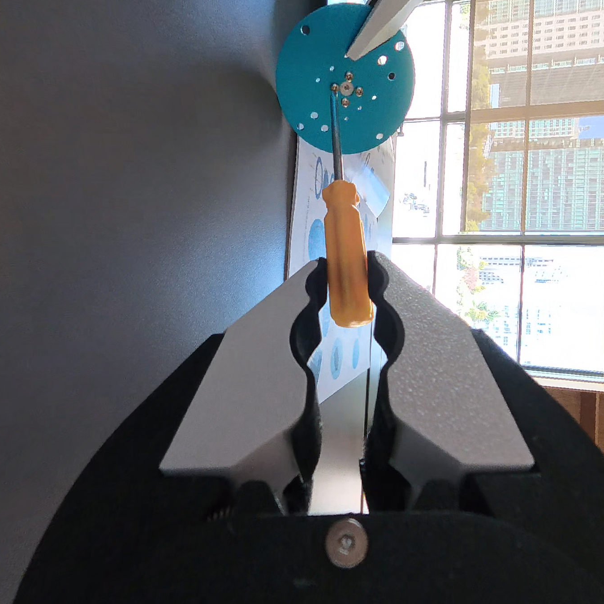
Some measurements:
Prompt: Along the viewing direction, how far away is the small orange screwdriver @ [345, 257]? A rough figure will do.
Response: 14 centimetres

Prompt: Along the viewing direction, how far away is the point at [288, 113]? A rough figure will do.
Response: 22 centimetres

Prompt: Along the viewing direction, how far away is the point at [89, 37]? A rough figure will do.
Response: 11 centimetres

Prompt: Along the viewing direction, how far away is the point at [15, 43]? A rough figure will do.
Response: 9 centimetres

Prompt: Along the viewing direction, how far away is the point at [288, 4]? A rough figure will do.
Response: 21 centimetres

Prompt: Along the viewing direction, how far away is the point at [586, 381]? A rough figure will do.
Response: 266 centimetres

